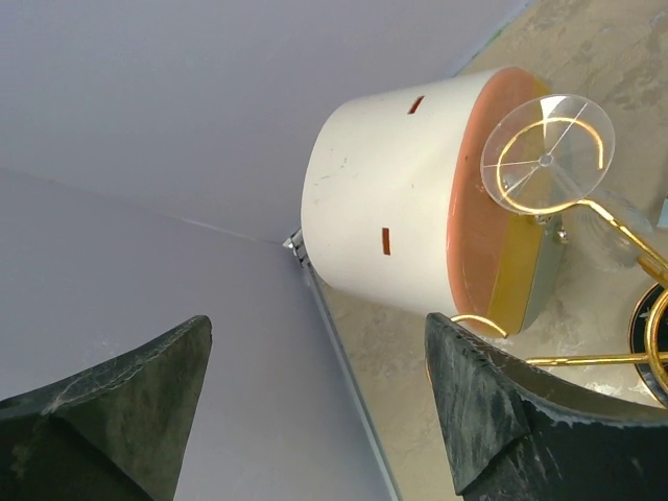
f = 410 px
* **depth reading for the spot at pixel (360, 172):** 0.344 m
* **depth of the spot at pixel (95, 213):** 0.546 m
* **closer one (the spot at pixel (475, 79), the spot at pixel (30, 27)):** The spot at pixel (475, 79)
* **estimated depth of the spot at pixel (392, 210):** 0.316 m
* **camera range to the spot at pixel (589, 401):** 0.069 m
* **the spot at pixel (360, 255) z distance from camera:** 0.352 m
